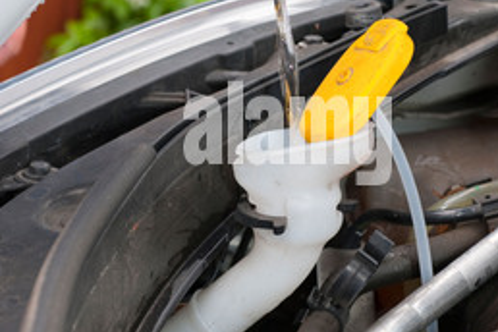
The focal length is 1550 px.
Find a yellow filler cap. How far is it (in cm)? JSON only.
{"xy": [358, 82], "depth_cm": 73.5}
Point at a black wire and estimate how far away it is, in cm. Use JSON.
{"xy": [446, 213], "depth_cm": 84.5}
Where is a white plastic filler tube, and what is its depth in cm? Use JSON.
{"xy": [265, 267], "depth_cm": 74.8}
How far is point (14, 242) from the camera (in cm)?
68.5
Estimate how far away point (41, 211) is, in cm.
71.0
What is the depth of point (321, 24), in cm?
94.5
